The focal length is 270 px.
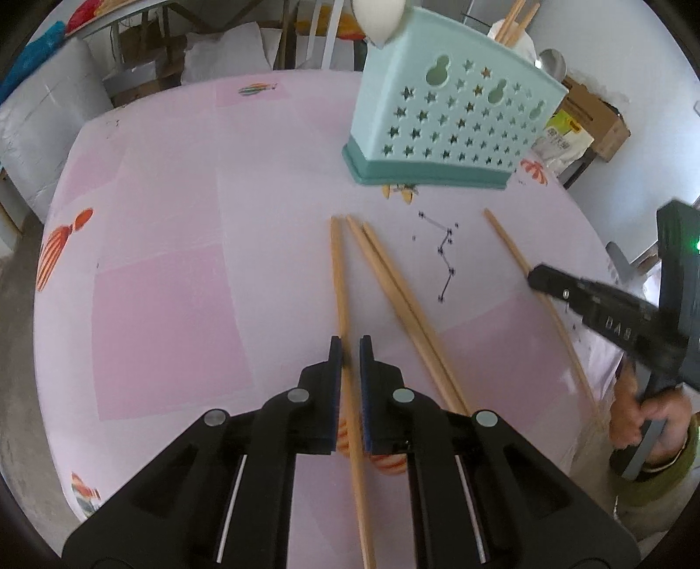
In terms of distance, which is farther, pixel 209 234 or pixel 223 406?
pixel 209 234

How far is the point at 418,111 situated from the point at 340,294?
136 millimetres

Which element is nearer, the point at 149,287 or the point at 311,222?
the point at 149,287

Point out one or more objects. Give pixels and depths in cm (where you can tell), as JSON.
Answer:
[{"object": "mint utensil holder", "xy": [450, 117], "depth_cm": 16.6}, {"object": "cardboard box", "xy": [595, 117]}, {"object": "white spoon", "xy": [378, 17]}]

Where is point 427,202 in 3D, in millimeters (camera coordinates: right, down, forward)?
(63, -63, 213)

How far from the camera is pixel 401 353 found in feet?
0.469

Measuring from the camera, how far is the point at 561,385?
0.150m

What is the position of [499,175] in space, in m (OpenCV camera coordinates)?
(0.157, -0.109, 0.241)

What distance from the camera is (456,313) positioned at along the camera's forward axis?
0.164 metres

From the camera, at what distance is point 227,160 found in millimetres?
192

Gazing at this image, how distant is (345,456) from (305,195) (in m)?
0.168

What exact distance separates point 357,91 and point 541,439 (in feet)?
1.432

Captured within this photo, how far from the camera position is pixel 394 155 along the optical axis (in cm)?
18.9

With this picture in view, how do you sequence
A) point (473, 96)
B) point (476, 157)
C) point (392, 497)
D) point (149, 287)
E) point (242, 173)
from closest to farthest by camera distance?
point (392, 497)
point (149, 287)
point (473, 96)
point (242, 173)
point (476, 157)

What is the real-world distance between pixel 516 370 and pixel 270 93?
0.386 m

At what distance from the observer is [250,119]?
0.230 metres

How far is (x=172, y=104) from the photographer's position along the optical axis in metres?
0.234

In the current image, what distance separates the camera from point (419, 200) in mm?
211
